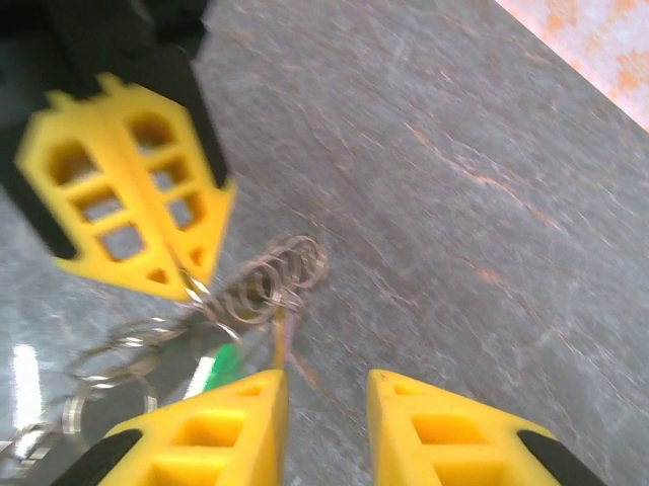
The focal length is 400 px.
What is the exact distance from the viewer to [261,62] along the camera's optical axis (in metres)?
0.438

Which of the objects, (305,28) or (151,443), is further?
(305,28)

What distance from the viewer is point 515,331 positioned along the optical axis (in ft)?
0.983

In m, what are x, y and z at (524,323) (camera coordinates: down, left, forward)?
(0.065, -0.152, 0.305)

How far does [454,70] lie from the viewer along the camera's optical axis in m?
0.498

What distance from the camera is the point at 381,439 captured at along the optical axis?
0.075m

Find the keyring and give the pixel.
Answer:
(268,278)

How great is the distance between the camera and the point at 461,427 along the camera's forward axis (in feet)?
0.232

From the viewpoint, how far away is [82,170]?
0.110 metres

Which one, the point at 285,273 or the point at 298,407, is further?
the point at 285,273

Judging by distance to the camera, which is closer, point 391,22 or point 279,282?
point 279,282

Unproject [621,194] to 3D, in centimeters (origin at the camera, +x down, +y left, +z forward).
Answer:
(-4.7, -30.8, 41.3)

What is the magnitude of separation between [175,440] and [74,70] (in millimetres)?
86

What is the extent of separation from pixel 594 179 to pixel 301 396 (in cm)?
38.4

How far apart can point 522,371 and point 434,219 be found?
13.9 cm

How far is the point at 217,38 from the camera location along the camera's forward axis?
0.451m

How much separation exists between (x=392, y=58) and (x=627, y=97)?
1.032 feet

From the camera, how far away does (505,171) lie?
0.402 metres
